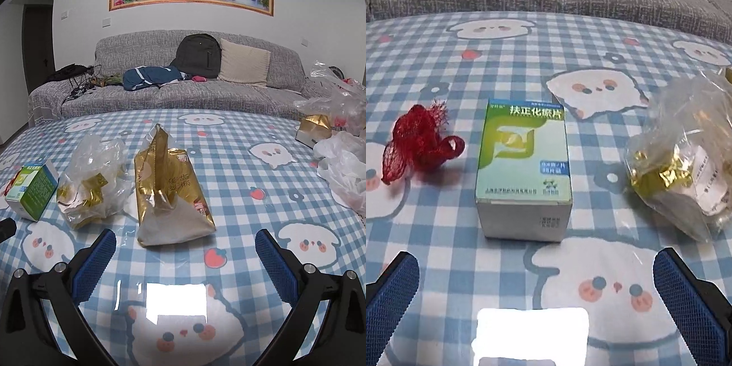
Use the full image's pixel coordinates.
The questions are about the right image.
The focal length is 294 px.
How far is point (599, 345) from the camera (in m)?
0.138
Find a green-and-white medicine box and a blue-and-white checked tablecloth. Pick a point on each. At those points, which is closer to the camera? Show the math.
Green-and-white medicine box: at (524, 167), depth: about 15.1 cm
Blue-and-white checked tablecloth: at (452, 63), depth: about 30.7 cm
Compare the depths: 15.1 < 30.7
Closer: green-and-white medicine box
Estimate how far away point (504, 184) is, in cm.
14.5
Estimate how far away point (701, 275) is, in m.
0.164
